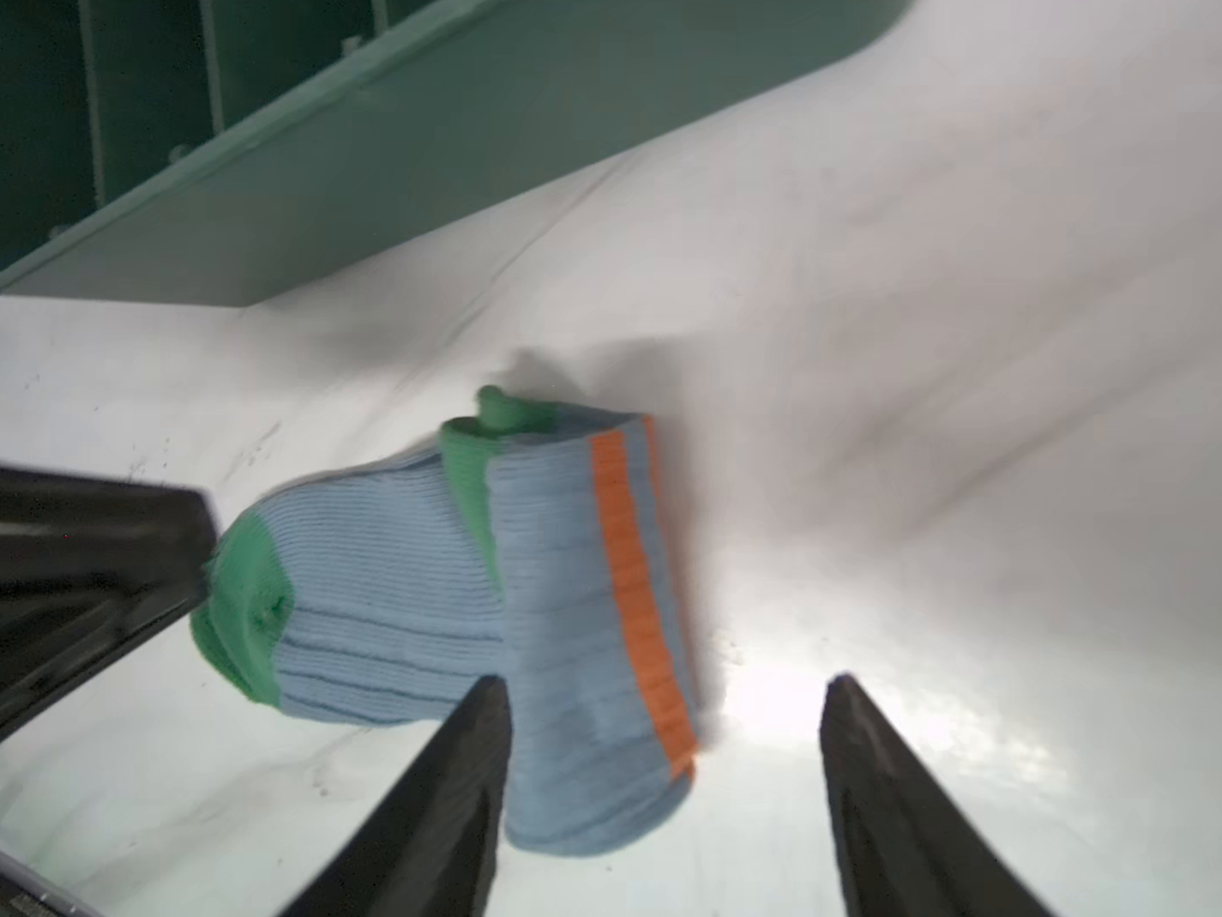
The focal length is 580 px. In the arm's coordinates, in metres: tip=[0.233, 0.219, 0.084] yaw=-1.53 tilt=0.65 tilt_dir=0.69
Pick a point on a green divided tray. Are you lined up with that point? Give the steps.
Green divided tray: at (164, 180)
Spot straight below the gripper: (761, 582)
Gap right in the picture ≈ -0.112 m
Gap up in the picture ≈ 0.094 m
Picture right, in the arm's axes = (cos(yaw), sin(yaw)) = (cos(-1.53), sin(-1.53)) = (0.041, -0.999)
Picture up, in the arm's axes = (-sin(yaw), cos(yaw)) = (0.999, 0.041)
Move = gap right * picture right + gap up * picture up = -0.112 * (0.041, -0.999) + 0.094 * (0.999, 0.041) = (0.089, 0.116) m
New position = tip + move = (0.233, 0.219) + (0.089, 0.116) = (0.322, 0.335) m
Length of the move = sqrt(0.089^2 + 0.116^2) = 0.146 m
Lined up (within 0.02 m)? 0.146 >= 0.02, so no
